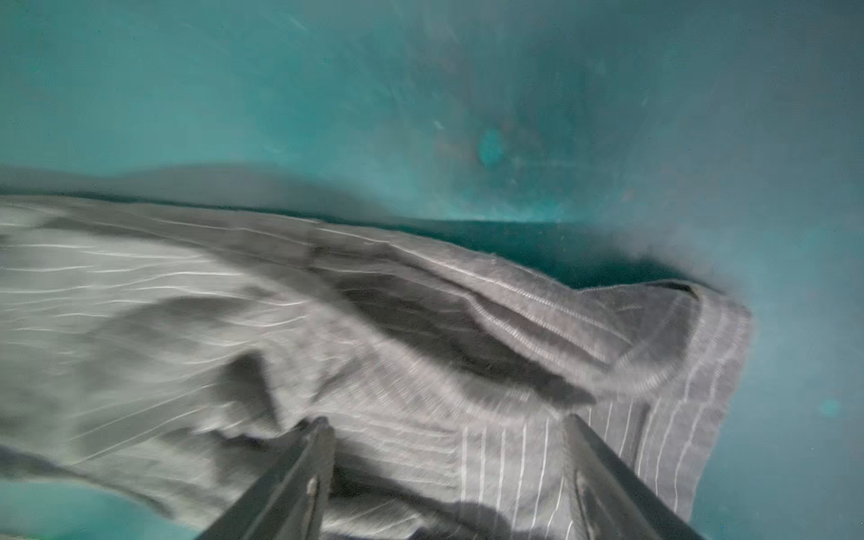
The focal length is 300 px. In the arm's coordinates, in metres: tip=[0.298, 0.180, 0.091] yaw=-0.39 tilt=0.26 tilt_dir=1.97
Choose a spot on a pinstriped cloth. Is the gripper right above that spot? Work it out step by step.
Pinstriped cloth: pixel (193, 327)
Where the gripper would land: (457, 328)
Error right in the image ≈ -0.149 m
Error up in the image ≈ -0.006 m
Image right, in the arm's axes = (cos(yaw), sin(yaw)) = (cos(-0.39), sin(-0.39)) = (0.925, -0.380)
Image up, in the arm's axes = (-sin(yaw), cos(yaw)) = (0.380, 0.925)
Move = error right * image right + error up * image up = -0.149 * (0.925, -0.380) + (-0.006) * (0.380, 0.925) = (-0.140, 0.051) m
Target = tip + move = (0.298, 0.180) + (-0.140, 0.051) = (0.158, 0.231) m
Distance to move = sqrt((-0.140)^2 + 0.051^2) = 0.149 m
Lined up (within 0.02 m)? 0.149 >= 0.02, so no
